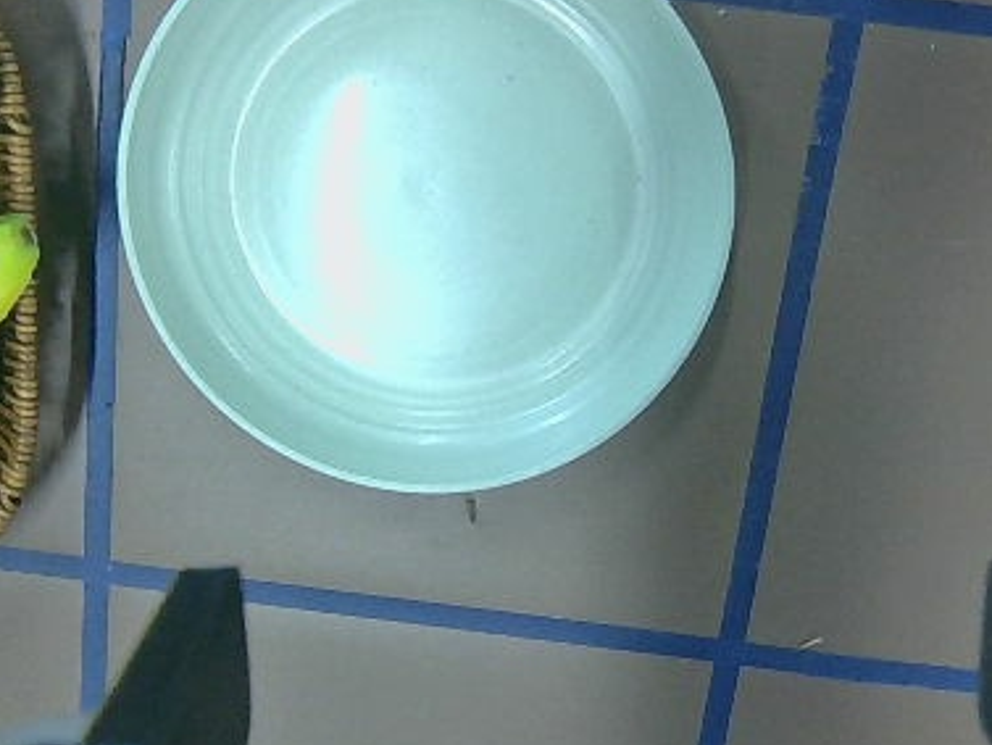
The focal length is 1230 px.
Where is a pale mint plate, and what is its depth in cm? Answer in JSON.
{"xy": [430, 180], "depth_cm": 41.1}
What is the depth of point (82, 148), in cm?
42.0
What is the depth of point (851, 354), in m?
0.427
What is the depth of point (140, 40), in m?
0.409
